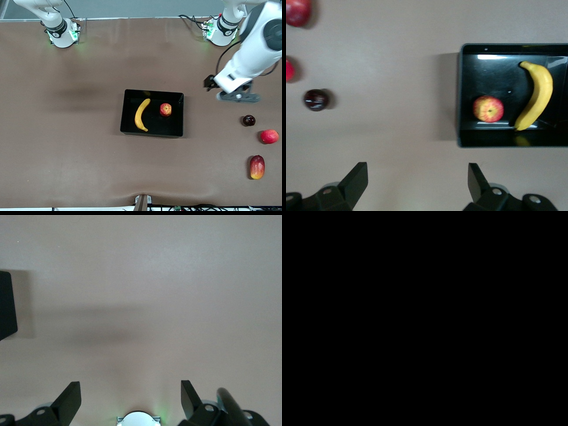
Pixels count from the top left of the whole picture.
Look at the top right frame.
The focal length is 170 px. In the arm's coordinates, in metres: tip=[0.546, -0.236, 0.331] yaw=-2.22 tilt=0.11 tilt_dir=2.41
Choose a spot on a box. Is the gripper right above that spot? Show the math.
Box: at (471, 87)
Spot straight below the gripper: (426, 106)
Gap right in the picture ≈ 0.129 m
Gap up in the picture ≈ 0.052 m
Picture right, in the arm's axes = (cos(yaw), sin(yaw)) = (cos(-2.22), sin(-2.22)) = (-0.605, -0.797)
Picture up, in the arm's axes = (-sin(yaw), cos(yaw)) = (0.797, -0.605)
Move = gap right × picture right + gap up × picture up = 0.129 × (-0.605, -0.797) + 0.052 × (0.797, -0.605) = (-0.037, -0.134) m
Goal = tip + move = (0.546, -0.236) + (-0.037, -0.134) = (0.509, -0.370) m
Length of the move = √((-0.037)² + (-0.134)²) = 0.139 m
Lined up (within 0.02 m)? 0.139 ≥ 0.02, so no
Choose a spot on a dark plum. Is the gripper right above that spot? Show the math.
Dark plum: at (315, 99)
Spot straight below the gripper: (426, 106)
Gap right in the picture ≈ -0.286 m
Gap up in the picture ≈ 0.033 m
Picture right, in the arm's axes = (cos(yaw), sin(yaw)) = (cos(-2.22), sin(-2.22)) = (-0.605, -0.797)
Picture up, in the arm's axes = (-sin(yaw), cos(yaw)) = (0.797, -0.605)
Move = gap right × picture right + gap up × picture up = -0.286 × (-0.605, -0.797) + 0.033 × (0.797, -0.605) = (0.199, 0.208) m
Goal = tip + move = (0.546, -0.236) + (0.199, 0.208) = (0.745, -0.028) m
Length of the move = √(0.199² + 0.208²) = 0.288 m
Lined up (within 0.02 m)? 0.288 ≥ 0.02, so no
